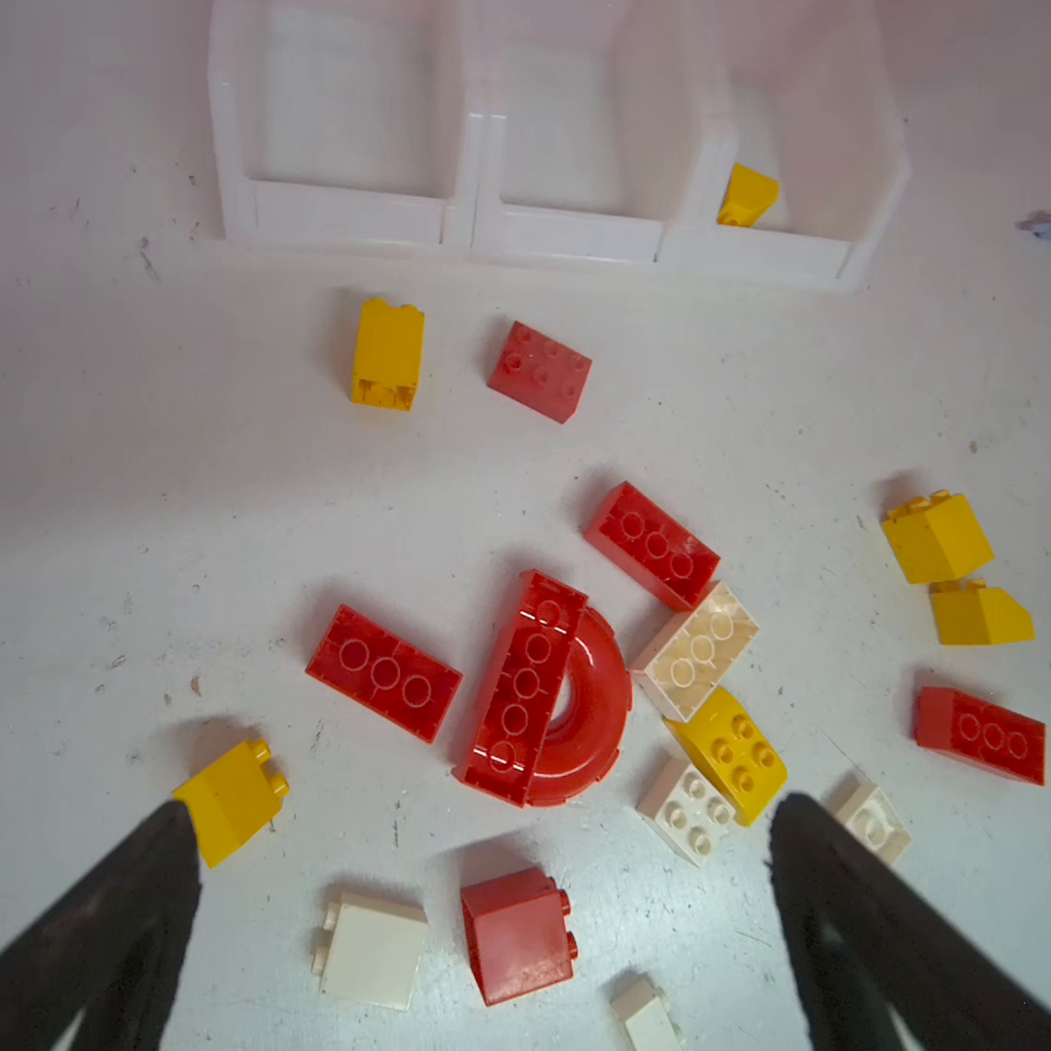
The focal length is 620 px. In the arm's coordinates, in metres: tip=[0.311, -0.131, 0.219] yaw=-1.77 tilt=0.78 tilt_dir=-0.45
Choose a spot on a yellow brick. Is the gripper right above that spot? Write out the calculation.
Yellow brick: at (389, 344)
Spot straight below the gripper: (371, 735)
Offset right in the picture ≈ -0.002 m
Offset up in the picture ≈ 0.170 m
Picture right, in the arm's axes = (cos(yaw), sin(yaw)) = (cos(-1.77), sin(-1.77)) = (-0.198, -0.980)
Picture up, in the arm's axes = (-sin(yaw), cos(yaw)) = (0.980, -0.198)
Move = offset right · picture right + offset up · picture up = -0.002 · (-0.198, -0.980) + 0.170 · (0.980, -0.198) = (0.167, -0.032) m
New position = tip + move = (0.311, -0.131) + (0.167, -0.032) = (0.478, -0.163) m
Distance to move = √(0.167² + (-0.032)²) = 0.170 m
Lined up (within 0.02 m)? 0.170 ≥ 0.02, so no
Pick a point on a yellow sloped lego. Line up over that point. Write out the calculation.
Yellow sloped lego: at (977, 611)
Spot straight below the gripper: (371, 735)
Offset right in the picture ≈ 0.330 m
Offset up in the picture ≈ 0.055 m
Picture right, in the arm's axes = (cos(yaw), sin(yaw)) = (cos(-1.77), sin(-1.77)) = (-0.198, -0.980)
Picture up, in the arm's axes = (-sin(yaw), cos(yaw)) = (0.980, -0.198)
Move = offset right · picture right + offset up · picture up = 0.330 · (-0.198, -0.980) + 0.055 · (0.980, -0.198) = (-0.011, -0.334) m
New position = tip + move = (0.311, -0.131) + (-0.011, -0.334) = (0.300, -0.465) m
Distance to move = √((-0.011)² + (-0.334)²) = 0.334 m
Lined up to begin with (within 0.02 m)? 0.334 ≥ 0.02, so no
